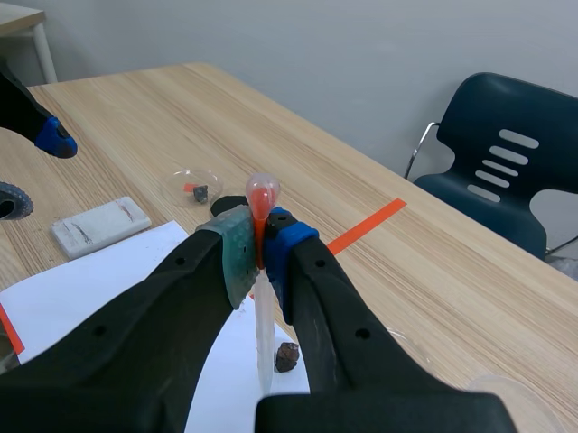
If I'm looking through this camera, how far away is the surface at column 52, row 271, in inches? 15.5 inches from the camera.
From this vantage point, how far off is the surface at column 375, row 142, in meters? It's about 1.226 meters away.
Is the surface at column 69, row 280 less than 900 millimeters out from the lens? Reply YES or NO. YES
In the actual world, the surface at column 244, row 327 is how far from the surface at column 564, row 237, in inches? About 46.6 inches.
